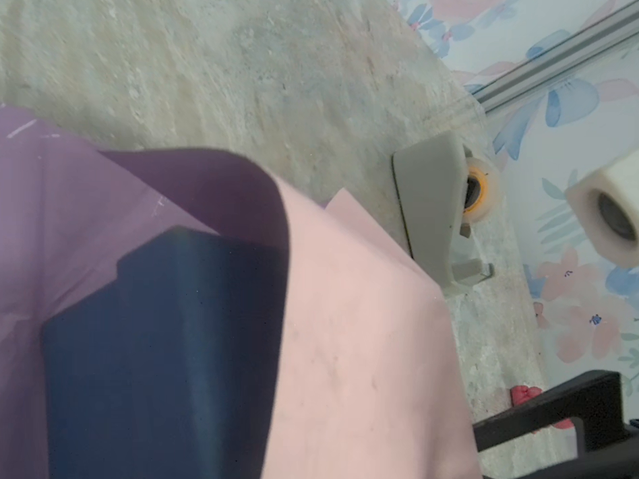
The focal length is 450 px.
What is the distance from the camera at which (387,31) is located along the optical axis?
1.647ft

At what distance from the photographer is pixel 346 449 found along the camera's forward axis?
10.5 cm

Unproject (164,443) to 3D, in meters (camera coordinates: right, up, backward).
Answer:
(-0.029, -0.036, -0.078)

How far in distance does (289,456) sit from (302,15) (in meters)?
0.33

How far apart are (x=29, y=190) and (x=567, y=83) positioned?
0.80m

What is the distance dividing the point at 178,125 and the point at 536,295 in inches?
25.68

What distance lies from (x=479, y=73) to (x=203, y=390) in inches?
30.58

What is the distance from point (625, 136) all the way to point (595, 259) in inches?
6.10

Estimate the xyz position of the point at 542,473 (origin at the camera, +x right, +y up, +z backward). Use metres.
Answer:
(0.061, -0.062, -0.132)

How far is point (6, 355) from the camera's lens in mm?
113

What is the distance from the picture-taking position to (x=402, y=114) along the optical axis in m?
0.47

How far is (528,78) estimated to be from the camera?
2.545ft

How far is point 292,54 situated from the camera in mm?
326

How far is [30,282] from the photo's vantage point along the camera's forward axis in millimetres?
127

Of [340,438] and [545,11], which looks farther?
[545,11]

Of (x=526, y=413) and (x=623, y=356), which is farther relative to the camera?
(x=623, y=356)

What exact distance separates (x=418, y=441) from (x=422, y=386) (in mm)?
17

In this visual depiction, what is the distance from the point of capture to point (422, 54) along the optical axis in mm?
579

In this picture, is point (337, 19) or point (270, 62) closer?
point (270, 62)

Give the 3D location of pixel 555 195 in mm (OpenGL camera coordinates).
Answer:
(327, 50, -748)

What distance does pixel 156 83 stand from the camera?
0.21m

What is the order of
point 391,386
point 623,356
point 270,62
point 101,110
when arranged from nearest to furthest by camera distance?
1. point 391,386
2. point 101,110
3. point 270,62
4. point 623,356

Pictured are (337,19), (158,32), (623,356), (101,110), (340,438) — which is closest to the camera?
(340,438)
